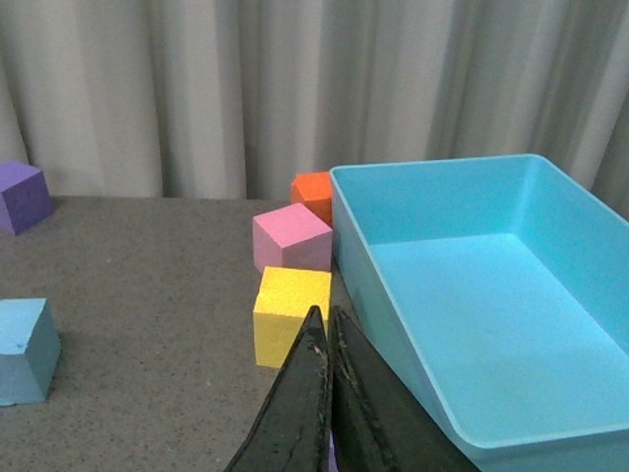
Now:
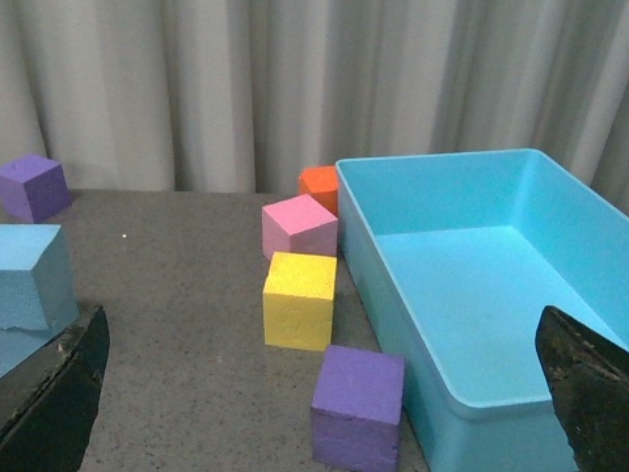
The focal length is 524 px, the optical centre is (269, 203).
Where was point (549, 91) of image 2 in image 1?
[550, 92]
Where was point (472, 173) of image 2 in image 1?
[471, 179]
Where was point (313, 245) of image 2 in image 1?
[307, 258]
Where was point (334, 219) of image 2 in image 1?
[328, 230]
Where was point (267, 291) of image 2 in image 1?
[258, 311]
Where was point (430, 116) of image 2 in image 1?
[427, 118]
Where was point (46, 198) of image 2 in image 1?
[27, 207]
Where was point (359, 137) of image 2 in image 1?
[354, 139]
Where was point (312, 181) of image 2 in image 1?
[305, 188]
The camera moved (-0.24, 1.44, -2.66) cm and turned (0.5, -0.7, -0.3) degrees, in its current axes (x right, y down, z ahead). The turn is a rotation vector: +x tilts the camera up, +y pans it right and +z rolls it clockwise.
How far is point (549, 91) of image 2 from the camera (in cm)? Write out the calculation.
Match in image 1: (550, 92)
Lens distortion: small
Corrected for the turn = (550, 92) rotated by (-0.5, 0.7, 0.3) degrees = (558, 98)
Disparity in x = 558 - 549 = 9 px, too small to triangulate
Estimated depth ≈ 66.6 cm
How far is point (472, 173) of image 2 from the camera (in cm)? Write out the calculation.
Match in image 1: (471, 179)
Lens distortion: small
Corrected for the turn = (471, 179) rotated by (-0.5, 0.7, 0.3) degrees = (478, 185)
Disparity in y = 185 - 173 = 12 px
Pixels from centre = 185 - 203 = -18 px
Depth = (focal length · move down - pixels from centre · move ahead) / disparity = (524 · 1.44 - (-18) · (-2.66)) / 12 = (754.56 - 47.88) / 12 = 706.68 / 12 = 58.9 cm
